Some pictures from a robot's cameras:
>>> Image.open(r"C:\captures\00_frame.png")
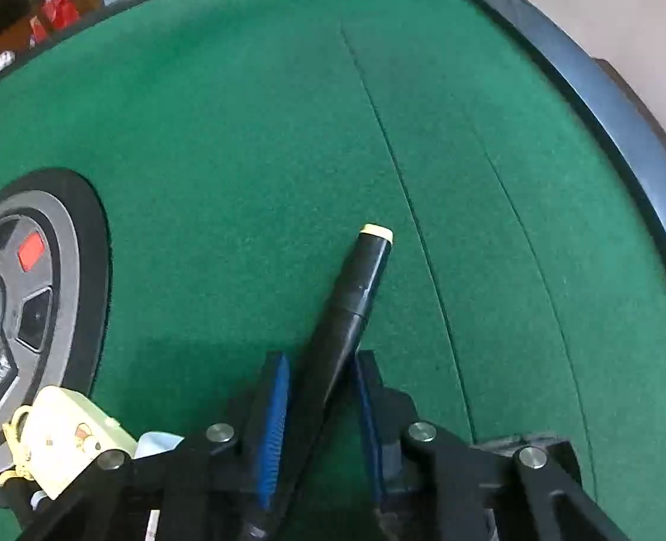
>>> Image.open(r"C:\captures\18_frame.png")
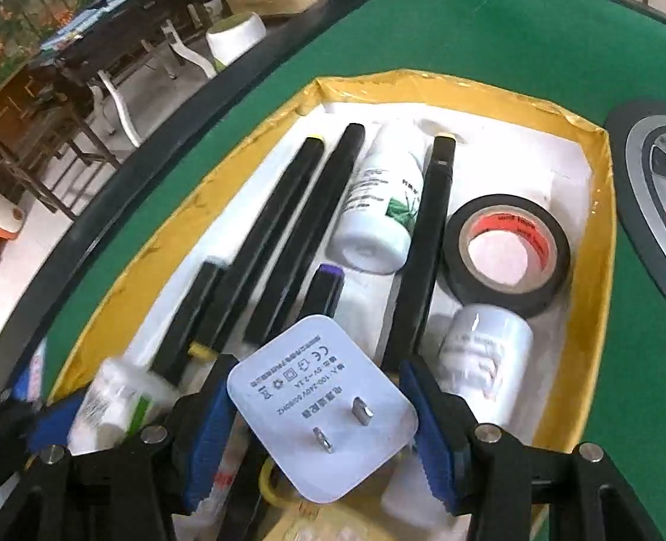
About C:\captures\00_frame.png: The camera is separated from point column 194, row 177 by 0.169m.
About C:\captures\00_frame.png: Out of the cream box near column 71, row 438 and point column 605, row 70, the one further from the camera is point column 605, row 70.
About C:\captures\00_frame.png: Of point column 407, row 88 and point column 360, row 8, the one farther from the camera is point column 360, row 8.
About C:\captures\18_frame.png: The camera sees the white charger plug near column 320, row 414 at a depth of 0.092m.
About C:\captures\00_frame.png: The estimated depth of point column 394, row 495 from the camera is 0.065m.
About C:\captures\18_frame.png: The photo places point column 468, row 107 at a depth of 0.180m.
